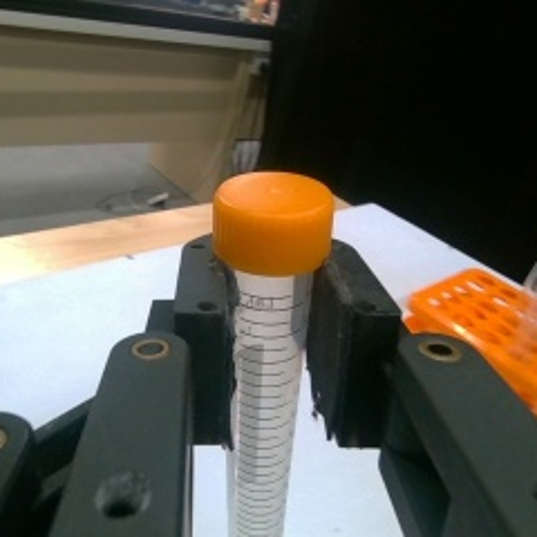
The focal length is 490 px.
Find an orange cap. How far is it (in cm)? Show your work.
Pixel: (271, 229)
Endpoints: (213, 223), (332, 223)
Span in pixels = 332 - 213 = 119 px
Actual span ~ 2.2 cm
Distance = focal length * actual span / span in pixels = 490 * 2.2 / 119 = 9.1 cm
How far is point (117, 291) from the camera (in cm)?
40.9
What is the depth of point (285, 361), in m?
0.10
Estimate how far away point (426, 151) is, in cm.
126.2
